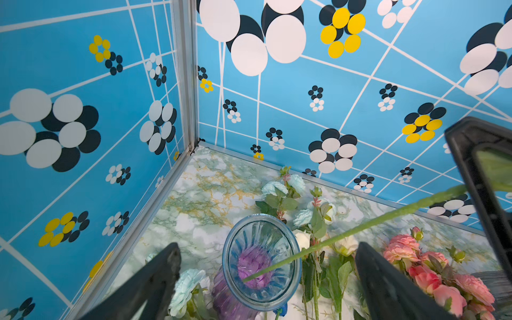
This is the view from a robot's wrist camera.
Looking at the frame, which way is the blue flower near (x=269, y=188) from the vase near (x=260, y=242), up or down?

up

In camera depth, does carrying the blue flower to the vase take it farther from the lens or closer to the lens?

closer

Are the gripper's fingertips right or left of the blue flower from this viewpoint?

left

